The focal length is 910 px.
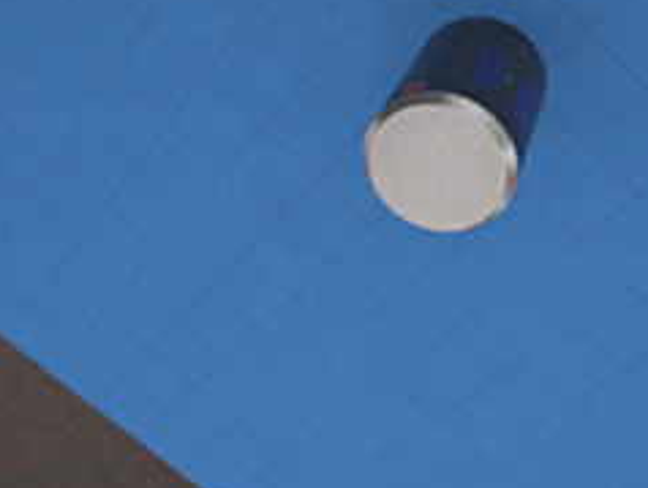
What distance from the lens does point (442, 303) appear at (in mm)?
601

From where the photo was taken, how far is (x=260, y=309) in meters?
0.66

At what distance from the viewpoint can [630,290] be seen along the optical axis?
0.55 metres

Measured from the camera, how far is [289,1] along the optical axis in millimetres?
521

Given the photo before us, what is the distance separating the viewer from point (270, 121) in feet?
1.86

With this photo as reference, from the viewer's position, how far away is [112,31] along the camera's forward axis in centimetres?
57.2

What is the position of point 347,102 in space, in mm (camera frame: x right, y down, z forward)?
(14, -84, 543)

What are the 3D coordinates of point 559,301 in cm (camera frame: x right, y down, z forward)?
(15.0, 3.6, 56.8)

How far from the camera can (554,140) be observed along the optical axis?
0.51 metres

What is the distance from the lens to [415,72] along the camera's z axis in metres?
0.44
